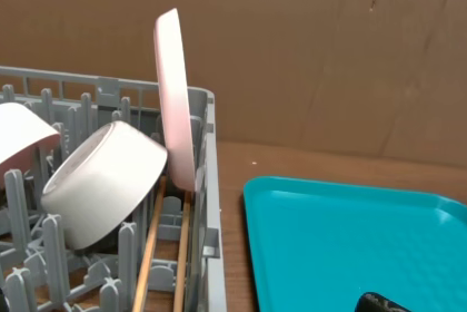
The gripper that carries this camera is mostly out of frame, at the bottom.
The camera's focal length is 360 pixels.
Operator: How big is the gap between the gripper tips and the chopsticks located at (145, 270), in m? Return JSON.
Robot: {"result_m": 0.215}
